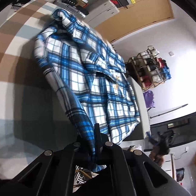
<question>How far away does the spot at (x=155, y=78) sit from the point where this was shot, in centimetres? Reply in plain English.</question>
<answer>127 centimeters, roughly.</answer>
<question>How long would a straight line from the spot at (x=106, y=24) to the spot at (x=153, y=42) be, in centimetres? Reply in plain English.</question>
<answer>About 107 centimeters, straight-line.</answer>
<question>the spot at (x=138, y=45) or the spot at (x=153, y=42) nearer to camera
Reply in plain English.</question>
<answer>The spot at (x=153, y=42) is closer to the camera.</answer>
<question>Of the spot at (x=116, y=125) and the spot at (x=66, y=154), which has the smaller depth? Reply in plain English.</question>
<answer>The spot at (x=66, y=154), I think.</answer>
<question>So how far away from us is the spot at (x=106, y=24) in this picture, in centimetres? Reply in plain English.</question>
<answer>About 152 centimeters.</answer>
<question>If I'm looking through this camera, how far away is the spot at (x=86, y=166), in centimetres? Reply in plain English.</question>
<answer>The depth is 6 centimeters.</answer>
